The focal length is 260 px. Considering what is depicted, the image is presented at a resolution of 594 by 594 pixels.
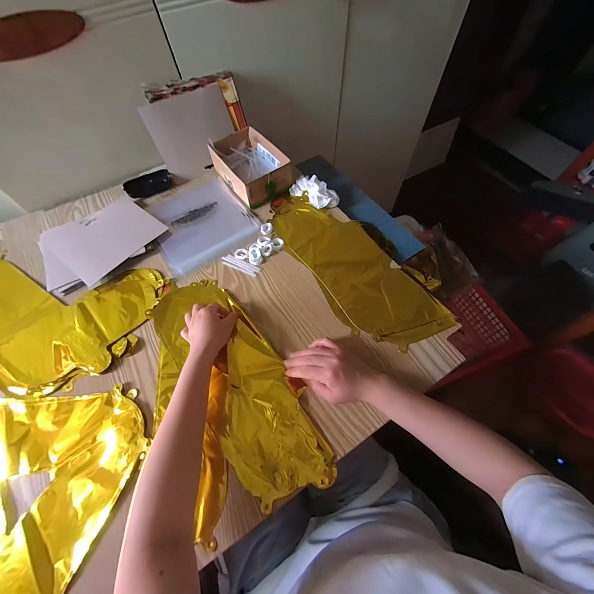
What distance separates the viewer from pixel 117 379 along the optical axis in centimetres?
43.8

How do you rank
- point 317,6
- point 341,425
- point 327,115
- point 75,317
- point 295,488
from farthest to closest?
point 327,115, point 317,6, point 75,317, point 341,425, point 295,488

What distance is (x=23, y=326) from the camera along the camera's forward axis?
491 mm

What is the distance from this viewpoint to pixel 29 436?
1.304 ft

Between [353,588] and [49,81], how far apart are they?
942 mm

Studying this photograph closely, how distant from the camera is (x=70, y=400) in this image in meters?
0.42

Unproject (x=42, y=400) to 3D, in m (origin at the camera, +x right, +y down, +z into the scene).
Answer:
(-0.416, 0.169, 0.424)

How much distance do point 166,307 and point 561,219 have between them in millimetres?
2054

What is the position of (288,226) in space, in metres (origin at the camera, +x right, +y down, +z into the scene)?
(-0.019, -0.157, 0.582)

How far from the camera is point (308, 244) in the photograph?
55.9 centimetres

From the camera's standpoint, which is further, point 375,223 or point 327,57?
point 327,57

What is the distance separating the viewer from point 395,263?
0.53 metres

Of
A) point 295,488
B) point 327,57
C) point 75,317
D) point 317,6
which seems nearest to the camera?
point 295,488

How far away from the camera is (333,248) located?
552 millimetres

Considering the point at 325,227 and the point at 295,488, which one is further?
the point at 325,227

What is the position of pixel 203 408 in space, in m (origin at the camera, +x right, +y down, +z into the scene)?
(-0.129, 0.154, 0.359)

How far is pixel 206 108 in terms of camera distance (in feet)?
2.08

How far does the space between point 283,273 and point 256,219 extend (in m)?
0.16

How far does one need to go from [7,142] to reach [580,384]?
146.6 centimetres

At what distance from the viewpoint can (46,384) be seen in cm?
43.6

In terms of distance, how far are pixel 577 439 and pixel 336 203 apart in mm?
898

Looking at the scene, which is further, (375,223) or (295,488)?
(375,223)

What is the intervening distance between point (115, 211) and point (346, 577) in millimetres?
767
